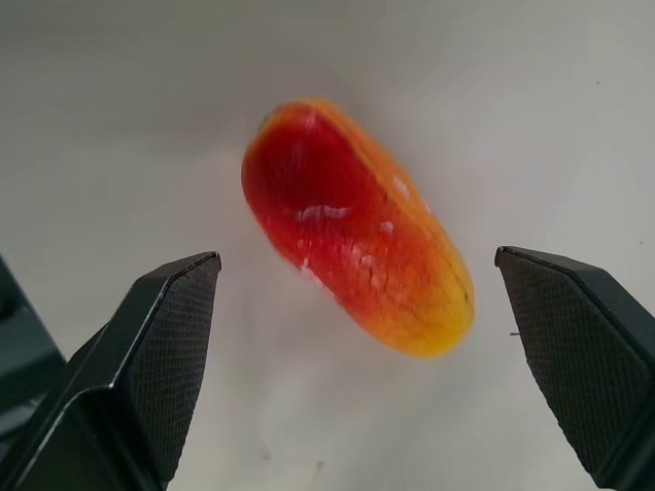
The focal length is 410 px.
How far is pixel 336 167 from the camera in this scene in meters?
0.12

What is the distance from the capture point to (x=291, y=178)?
0.12m

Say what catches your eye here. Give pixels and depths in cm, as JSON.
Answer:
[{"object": "mango", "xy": [357, 269], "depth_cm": 13.1}]

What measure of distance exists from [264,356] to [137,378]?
88 mm

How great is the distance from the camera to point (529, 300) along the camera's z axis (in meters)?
0.09

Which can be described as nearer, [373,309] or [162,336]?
[162,336]

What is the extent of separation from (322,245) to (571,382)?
7.5cm

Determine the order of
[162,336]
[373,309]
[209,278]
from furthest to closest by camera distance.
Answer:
[373,309]
[209,278]
[162,336]

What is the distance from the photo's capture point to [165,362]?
68 mm

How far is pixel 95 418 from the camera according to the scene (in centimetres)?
5.5

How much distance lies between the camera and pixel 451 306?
0.14 meters

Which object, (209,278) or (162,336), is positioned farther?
(209,278)

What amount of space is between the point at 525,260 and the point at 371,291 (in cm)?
5.4

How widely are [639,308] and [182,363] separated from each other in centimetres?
8.0

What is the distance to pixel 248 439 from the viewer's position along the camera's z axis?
0.485ft

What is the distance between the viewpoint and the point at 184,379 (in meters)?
0.08

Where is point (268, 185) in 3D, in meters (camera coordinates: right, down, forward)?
(-0.018, -0.018, 0.124)

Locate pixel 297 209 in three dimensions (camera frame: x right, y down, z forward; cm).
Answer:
(-0.9, -1.1, 12.4)
